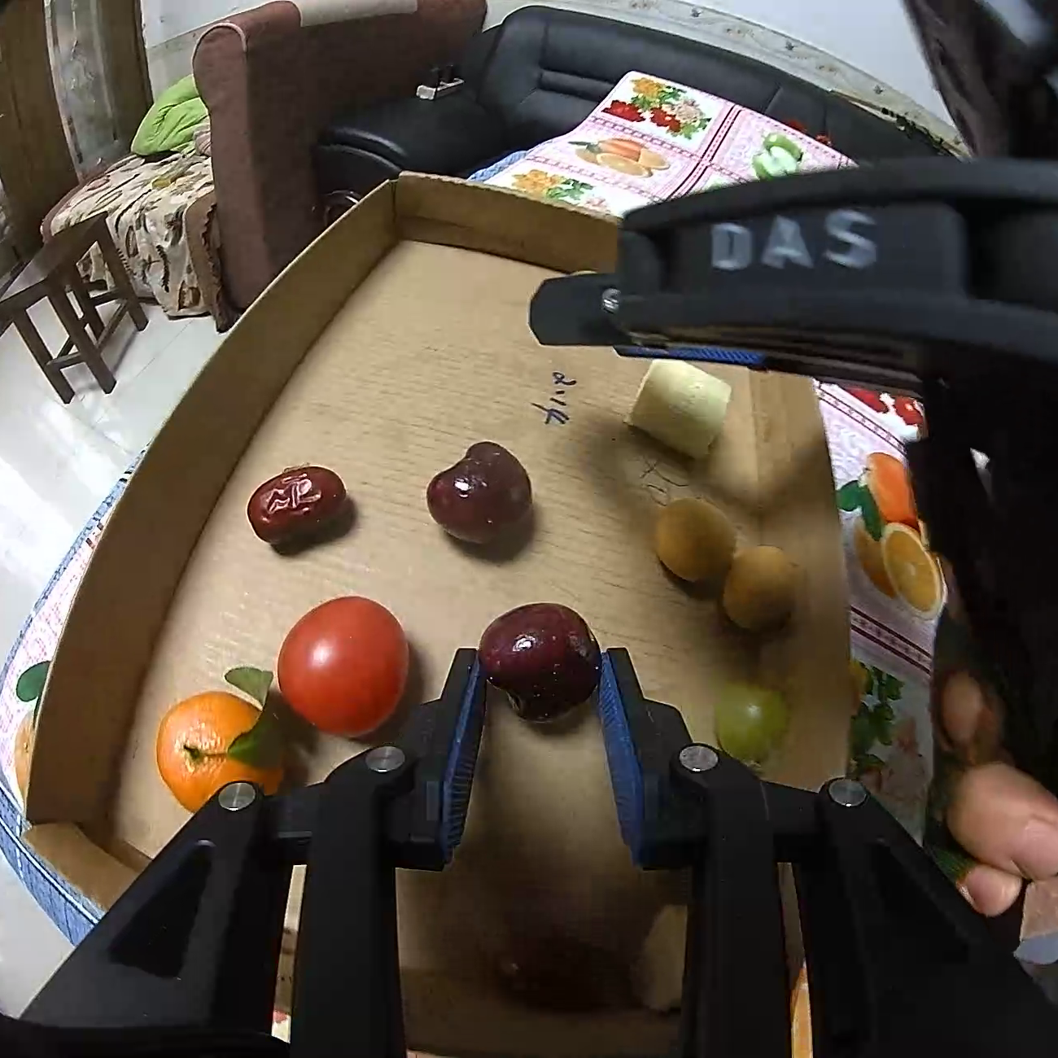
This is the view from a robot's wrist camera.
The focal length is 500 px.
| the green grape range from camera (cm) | 12.7 |
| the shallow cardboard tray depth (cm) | 12.5 |
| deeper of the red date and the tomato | red date |
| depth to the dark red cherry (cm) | 10.9 |
